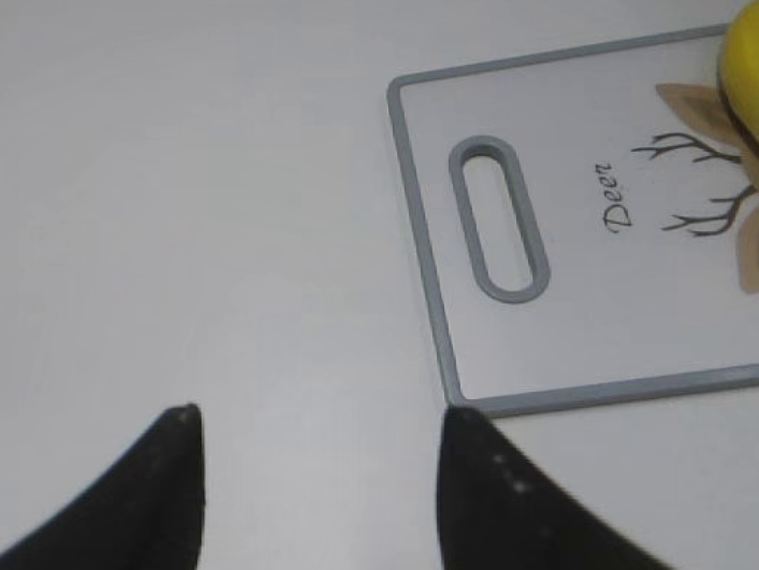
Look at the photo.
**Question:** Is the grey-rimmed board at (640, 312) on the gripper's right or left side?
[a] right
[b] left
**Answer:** [a]

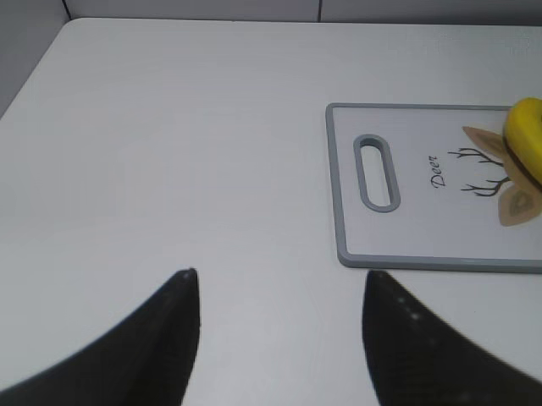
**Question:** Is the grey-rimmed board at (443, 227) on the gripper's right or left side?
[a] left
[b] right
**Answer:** [b]

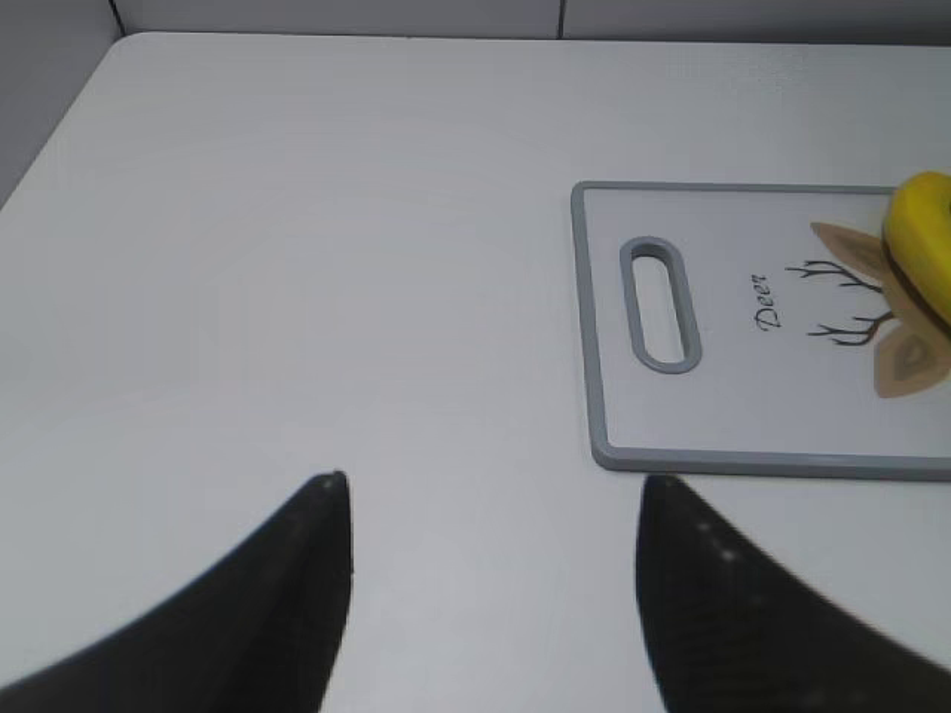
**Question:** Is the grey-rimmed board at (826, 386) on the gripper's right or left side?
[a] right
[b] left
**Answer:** [a]

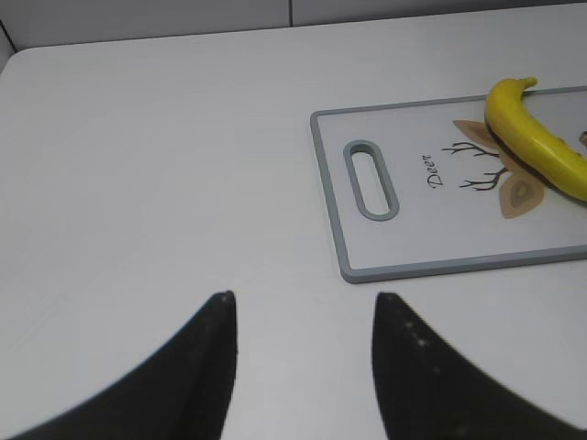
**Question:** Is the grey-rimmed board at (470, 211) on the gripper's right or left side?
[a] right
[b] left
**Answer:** [a]

